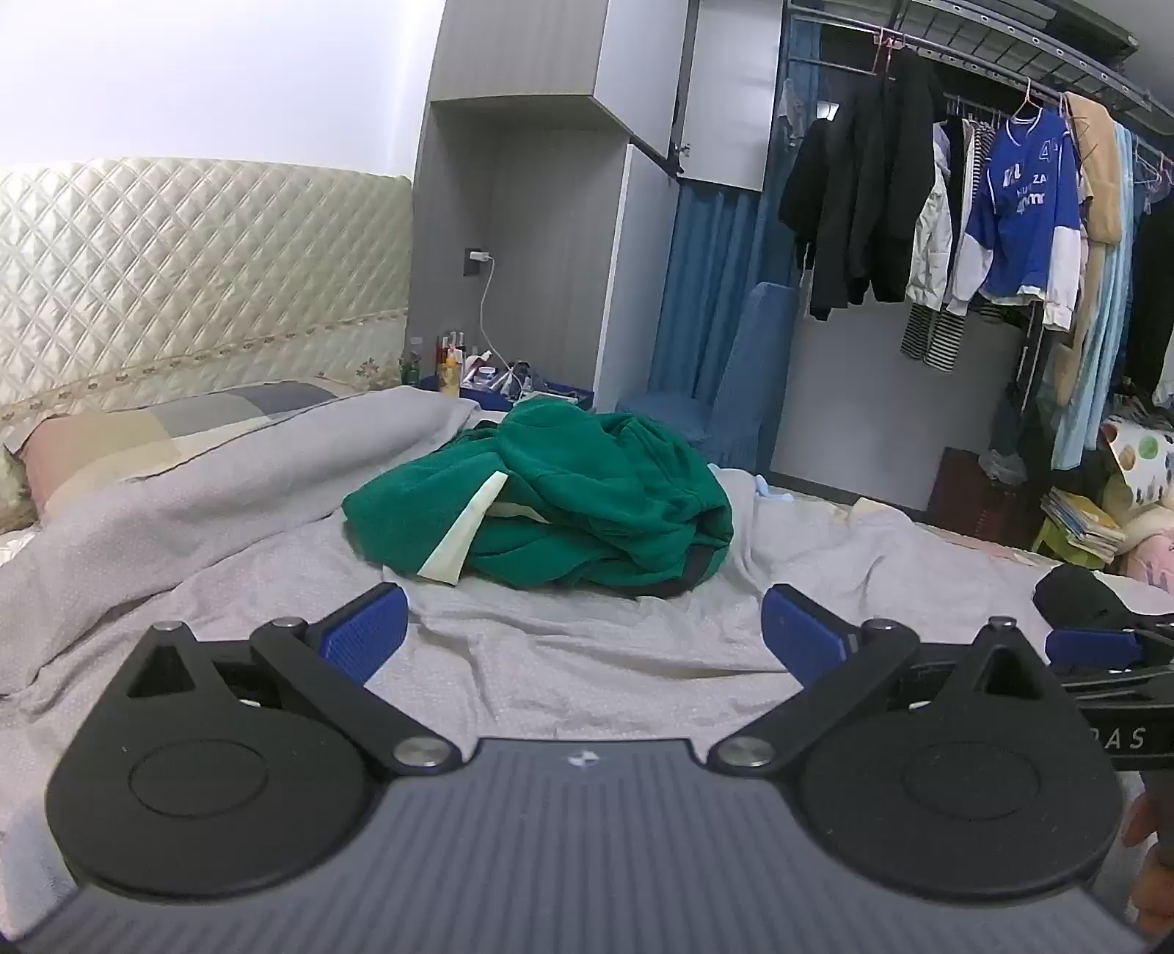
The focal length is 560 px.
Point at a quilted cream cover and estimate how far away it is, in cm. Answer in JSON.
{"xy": [152, 279], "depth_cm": 69.0}
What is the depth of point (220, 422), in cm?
73.9
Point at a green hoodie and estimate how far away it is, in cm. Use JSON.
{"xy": [569, 494], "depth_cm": 66.1}
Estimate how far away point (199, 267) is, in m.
0.78
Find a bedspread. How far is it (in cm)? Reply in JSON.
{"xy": [230, 541], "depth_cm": 57.8}
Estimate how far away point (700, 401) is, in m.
2.63
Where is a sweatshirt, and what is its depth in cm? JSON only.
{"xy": [1021, 243], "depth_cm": 126.4}
